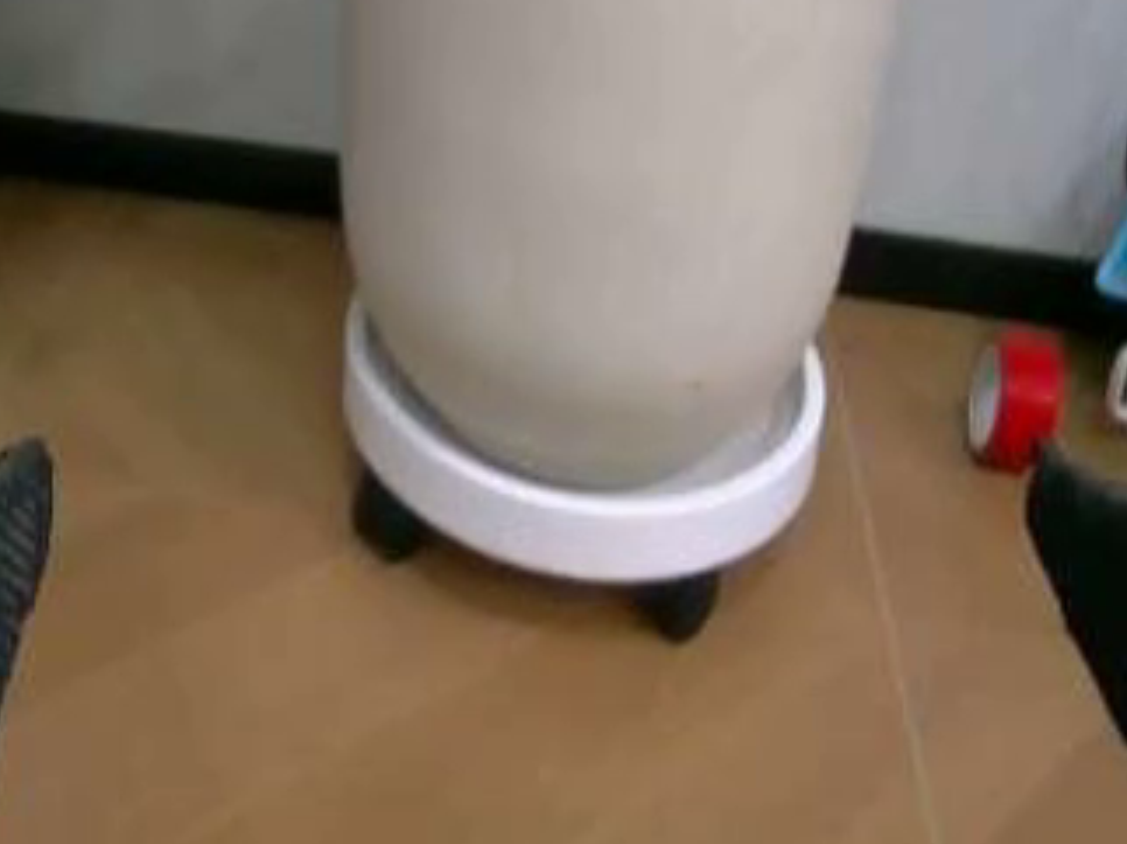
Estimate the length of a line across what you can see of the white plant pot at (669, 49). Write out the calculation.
Real size ≈ 34.7 cm
Edges: (344, 49), (887, 49)
Apparent size = 887 − 344 = 543 px
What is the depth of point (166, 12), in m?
1.249
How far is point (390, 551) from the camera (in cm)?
89.5
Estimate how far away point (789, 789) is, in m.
0.761
